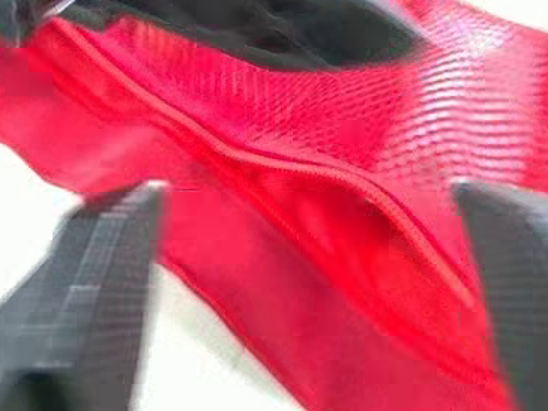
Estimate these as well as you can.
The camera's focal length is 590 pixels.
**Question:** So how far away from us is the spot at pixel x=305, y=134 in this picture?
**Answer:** 20.0 cm

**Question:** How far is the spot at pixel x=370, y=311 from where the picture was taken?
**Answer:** 17.7 cm

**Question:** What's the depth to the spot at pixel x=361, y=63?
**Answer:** 12.6 cm

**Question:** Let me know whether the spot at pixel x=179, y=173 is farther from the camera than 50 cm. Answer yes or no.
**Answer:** No

